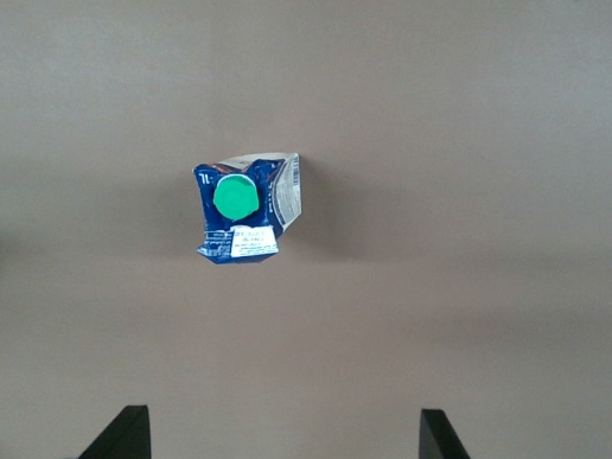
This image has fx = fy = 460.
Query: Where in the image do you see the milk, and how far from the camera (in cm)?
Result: (x=246, y=208), 34.3 cm
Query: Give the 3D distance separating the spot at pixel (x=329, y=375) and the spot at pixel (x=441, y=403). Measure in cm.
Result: 15.3
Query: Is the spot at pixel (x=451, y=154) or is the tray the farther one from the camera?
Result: Can't see any tray
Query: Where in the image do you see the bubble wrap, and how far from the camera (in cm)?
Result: Not found
